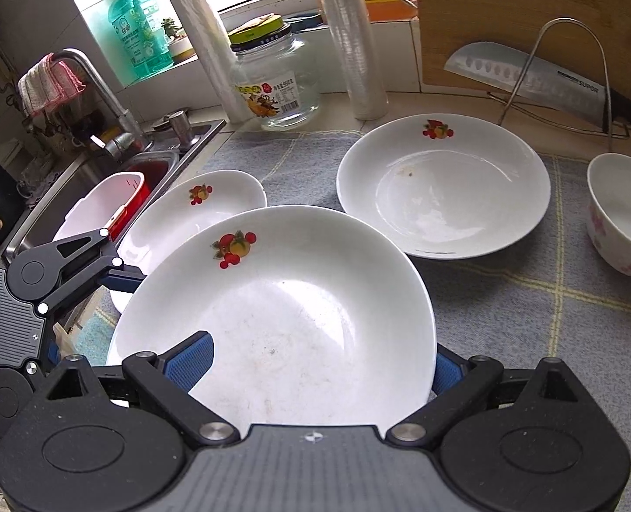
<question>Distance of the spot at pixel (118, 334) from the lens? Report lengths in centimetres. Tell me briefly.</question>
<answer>Roughly 14.9 centimetres.</answer>
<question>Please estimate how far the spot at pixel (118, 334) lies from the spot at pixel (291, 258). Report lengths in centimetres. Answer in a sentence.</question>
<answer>It comes to 10.6 centimetres.</answer>
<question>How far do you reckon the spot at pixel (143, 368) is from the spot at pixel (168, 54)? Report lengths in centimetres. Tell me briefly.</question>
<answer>Close to 71.6 centimetres.</answer>
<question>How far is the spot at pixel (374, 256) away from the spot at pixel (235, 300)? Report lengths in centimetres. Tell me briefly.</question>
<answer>About 8.2 centimetres, straight-line.</answer>
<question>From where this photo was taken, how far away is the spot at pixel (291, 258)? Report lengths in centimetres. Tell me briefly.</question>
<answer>17.8 centimetres, roughly.</answer>
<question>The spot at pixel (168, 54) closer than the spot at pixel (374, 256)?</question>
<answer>No</answer>
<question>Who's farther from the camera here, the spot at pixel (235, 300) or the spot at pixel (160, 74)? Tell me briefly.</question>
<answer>The spot at pixel (160, 74).</answer>
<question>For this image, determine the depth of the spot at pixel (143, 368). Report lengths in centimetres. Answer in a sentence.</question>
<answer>I'd estimate 7.6 centimetres.</answer>
